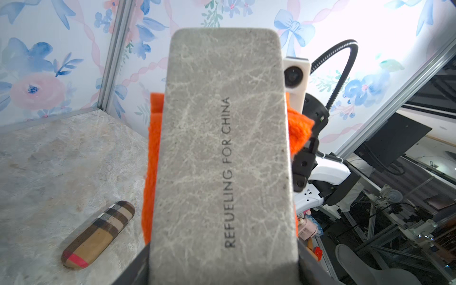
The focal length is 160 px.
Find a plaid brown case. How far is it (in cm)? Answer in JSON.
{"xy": [99, 234], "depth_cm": 35.4}
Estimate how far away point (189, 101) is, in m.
0.082
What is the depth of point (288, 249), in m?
0.067
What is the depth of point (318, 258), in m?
0.752
